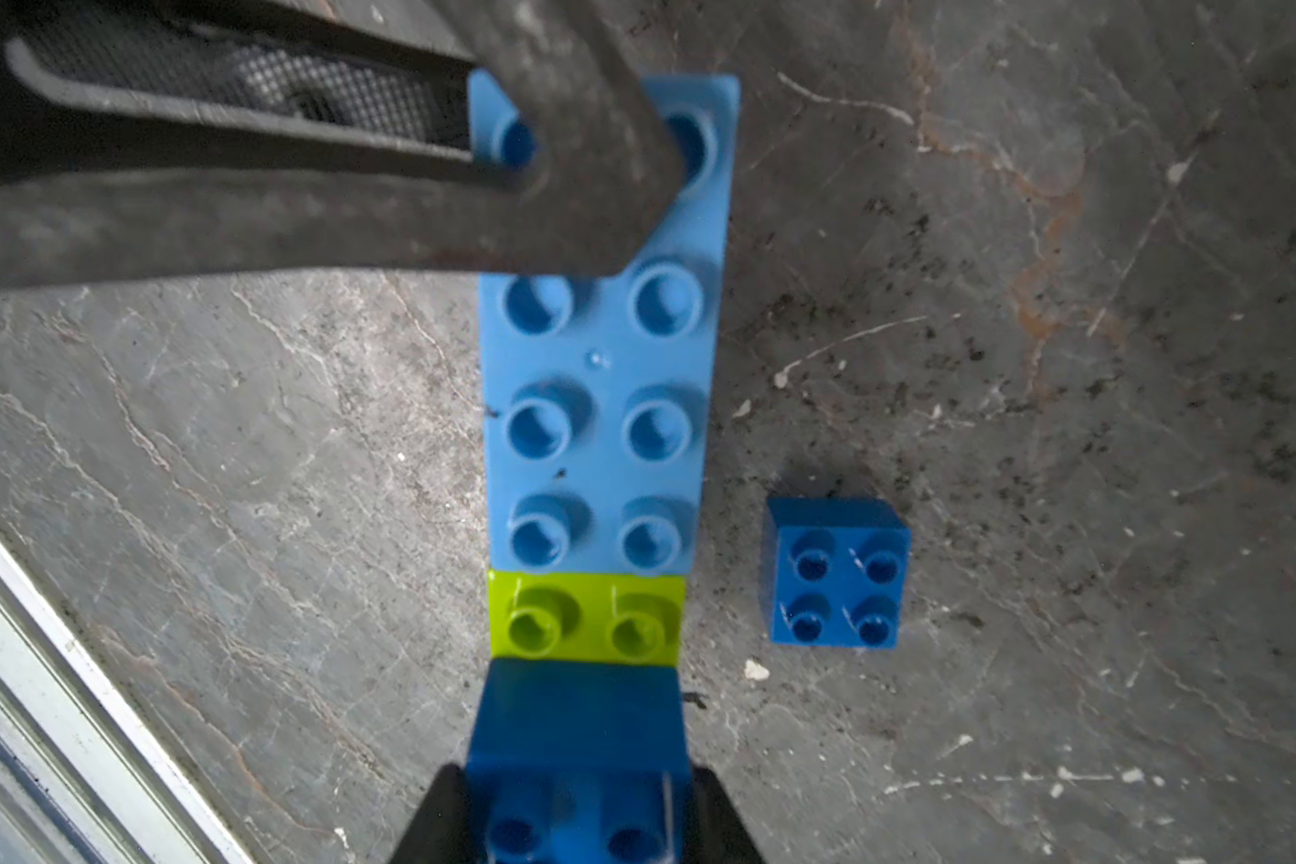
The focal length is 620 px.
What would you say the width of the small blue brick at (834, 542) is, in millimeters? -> 33 millimeters wide.
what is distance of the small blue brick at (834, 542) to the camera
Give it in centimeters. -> Maybe 15.2 centimeters.
